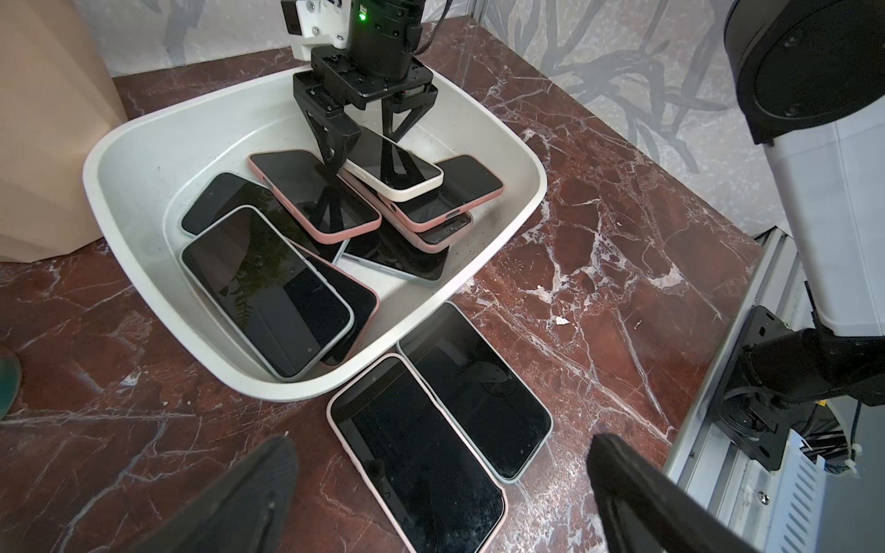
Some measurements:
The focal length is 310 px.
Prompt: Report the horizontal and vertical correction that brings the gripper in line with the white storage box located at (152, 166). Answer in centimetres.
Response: left by 25.4 and up by 4.5

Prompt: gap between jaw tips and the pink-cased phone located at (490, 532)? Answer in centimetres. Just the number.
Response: 18.9

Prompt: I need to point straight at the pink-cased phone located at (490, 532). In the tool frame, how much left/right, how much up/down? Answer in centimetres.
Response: right by 3.7 and down by 17.5

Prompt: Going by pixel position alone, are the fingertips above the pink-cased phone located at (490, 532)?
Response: yes

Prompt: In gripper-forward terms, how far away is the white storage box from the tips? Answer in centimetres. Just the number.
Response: 22.2

